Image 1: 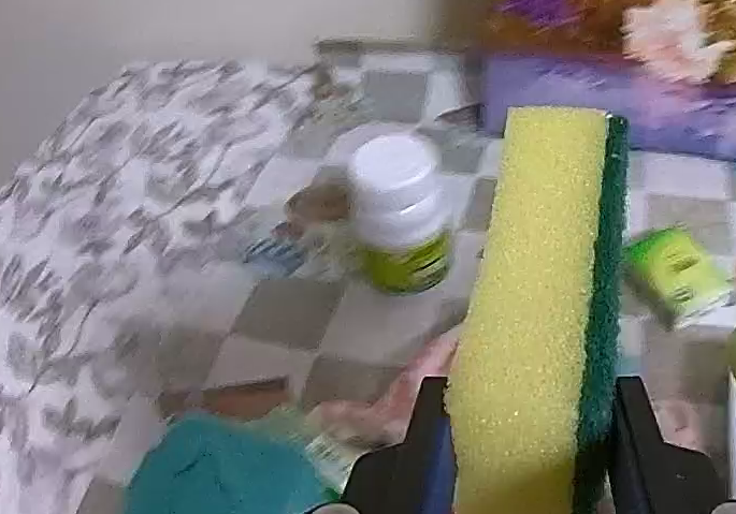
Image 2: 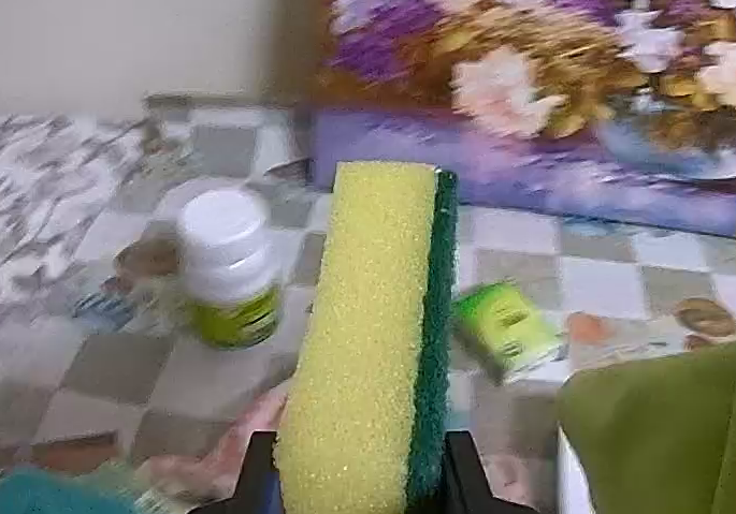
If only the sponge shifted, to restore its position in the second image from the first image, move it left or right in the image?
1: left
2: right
1
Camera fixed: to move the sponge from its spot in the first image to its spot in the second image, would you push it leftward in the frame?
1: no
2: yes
2
